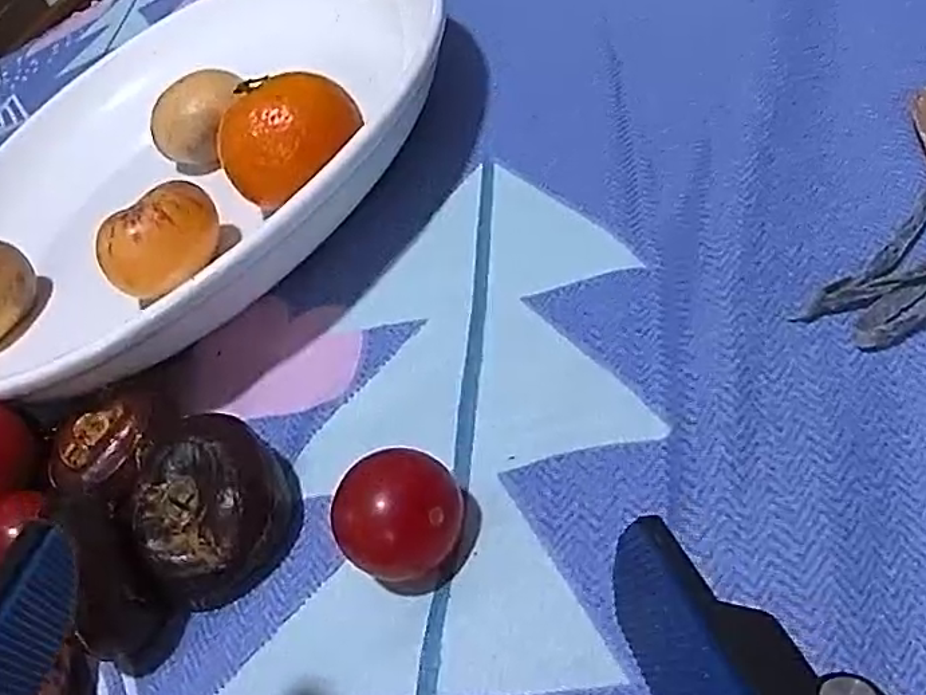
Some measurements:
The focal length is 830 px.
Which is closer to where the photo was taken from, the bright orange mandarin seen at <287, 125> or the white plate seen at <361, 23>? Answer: The bright orange mandarin.
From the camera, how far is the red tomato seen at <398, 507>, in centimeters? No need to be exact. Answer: 16 centimeters.
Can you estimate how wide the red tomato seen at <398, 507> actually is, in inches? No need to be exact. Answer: 1 inch.
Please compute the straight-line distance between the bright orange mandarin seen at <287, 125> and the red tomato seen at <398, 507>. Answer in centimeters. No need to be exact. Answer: 13 centimeters.
